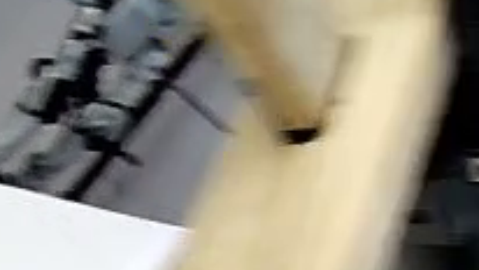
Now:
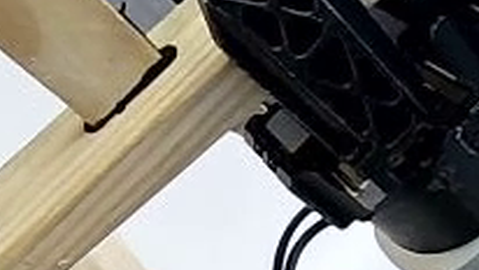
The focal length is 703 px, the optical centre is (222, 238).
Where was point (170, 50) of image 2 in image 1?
moved
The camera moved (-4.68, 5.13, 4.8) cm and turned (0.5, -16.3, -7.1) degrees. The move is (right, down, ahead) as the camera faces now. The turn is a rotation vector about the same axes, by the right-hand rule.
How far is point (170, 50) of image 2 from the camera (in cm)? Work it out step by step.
Same point in image 1: it moved, so can't triangulate
Depth by eye ≈ 19.1 cm
